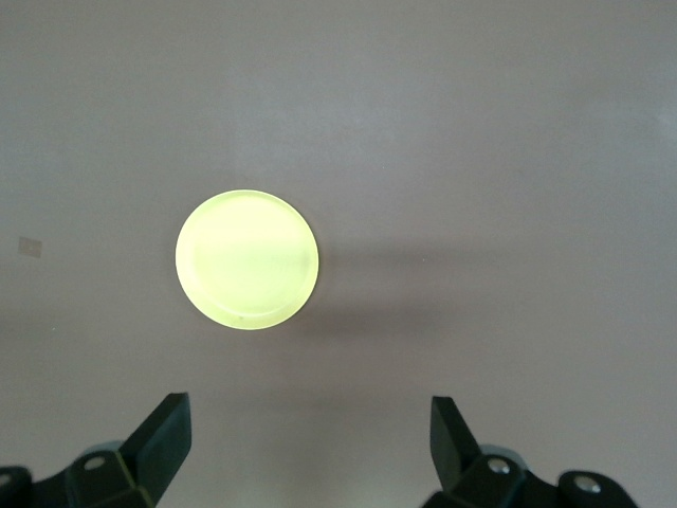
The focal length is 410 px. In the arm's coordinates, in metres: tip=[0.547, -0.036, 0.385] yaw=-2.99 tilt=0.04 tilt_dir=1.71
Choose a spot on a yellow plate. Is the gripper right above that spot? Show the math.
Yellow plate: pixel (248, 259)
Going straight down, the gripper lands at: (330, 255)
Gap right in the picture ≈ -0.111 m
Gap up in the picture ≈ -0.004 m
Picture right, in the arm's axes = (cos(yaw), sin(yaw)) = (cos(-2.99), sin(-2.99)) = (-0.989, -0.151)
Picture up, in the arm's axes = (-sin(yaw), cos(yaw)) = (0.151, -0.989)
Move = gap right * picture right + gap up * picture up = -0.111 * (-0.989, -0.151) + (-0.004) * (0.151, -0.989) = (0.109, 0.021) m
New position = tip + move = (0.547, -0.036) + (0.109, 0.021) = (0.656, -0.015) m
Length of the move = sqrt(0.109^2 + 0.021^2) = 0.111 m
Lined up (within 0.02 m)? 0.111 >= 0.02, so no
